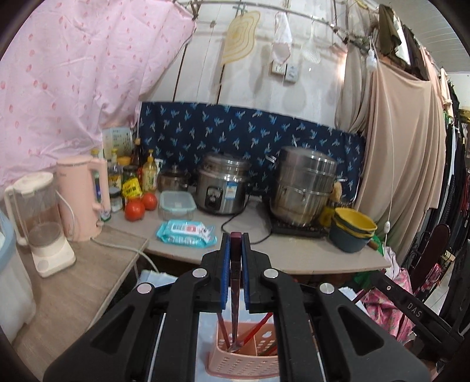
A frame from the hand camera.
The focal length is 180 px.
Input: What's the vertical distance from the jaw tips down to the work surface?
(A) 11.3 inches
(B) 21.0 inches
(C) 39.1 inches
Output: A
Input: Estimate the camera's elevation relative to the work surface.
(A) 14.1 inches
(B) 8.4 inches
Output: A
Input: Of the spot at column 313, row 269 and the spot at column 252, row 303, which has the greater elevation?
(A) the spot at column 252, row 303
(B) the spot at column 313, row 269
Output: A
